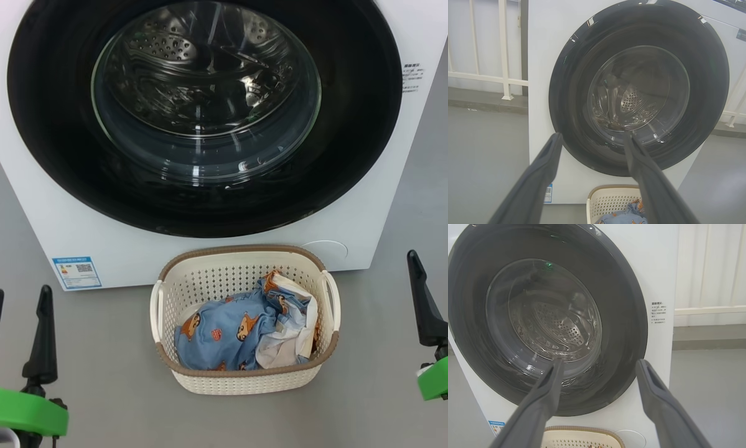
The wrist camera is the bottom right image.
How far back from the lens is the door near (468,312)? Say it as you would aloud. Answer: Forty-three centimetres
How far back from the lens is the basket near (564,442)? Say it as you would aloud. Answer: Fifty-five centimetres
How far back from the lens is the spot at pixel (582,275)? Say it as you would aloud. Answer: Thirty-four centimetres
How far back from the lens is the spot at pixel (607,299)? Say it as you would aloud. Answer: Thirty-five centimetres
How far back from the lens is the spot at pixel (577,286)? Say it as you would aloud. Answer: Thirty-nine centimetres
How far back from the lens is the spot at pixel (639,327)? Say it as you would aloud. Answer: Thirty-four centimetres
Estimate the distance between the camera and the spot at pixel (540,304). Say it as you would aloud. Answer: Forty-five centimetres
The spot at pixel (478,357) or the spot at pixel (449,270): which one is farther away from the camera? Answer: The spot at pixel (478,357)
